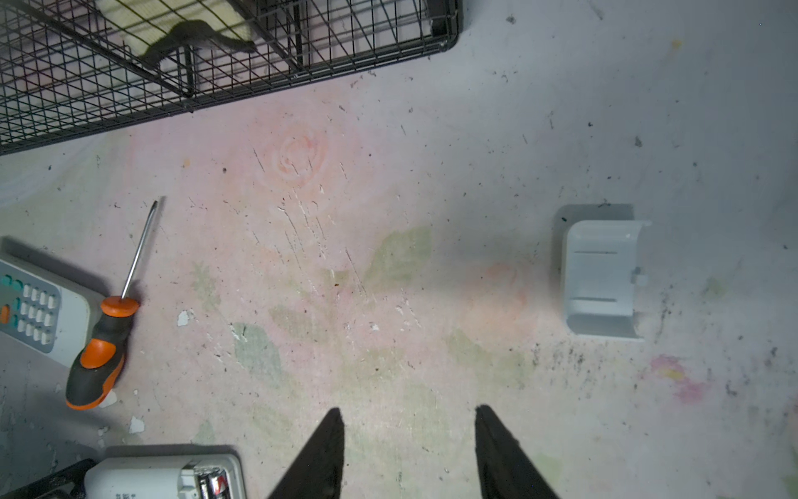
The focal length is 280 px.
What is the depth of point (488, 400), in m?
0.164
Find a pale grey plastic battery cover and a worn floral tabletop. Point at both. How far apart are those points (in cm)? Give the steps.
Pale grey plastic battery cover: pixel (599, 279), depth ≈ 14.7 cm
Worn floral tabletop: pixel (389, 194), depth ≈ 17.1 cm
Gap across the image ≈ 12.0 cm
Depth gap = 17.1 − 14.7 = 2.4 cm
Straight-line distance = √(gap across the image² + depth gap²) = √(12.0² + 2.4²) = 12.2 cm
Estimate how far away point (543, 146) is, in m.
0.153
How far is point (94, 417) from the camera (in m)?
0.230
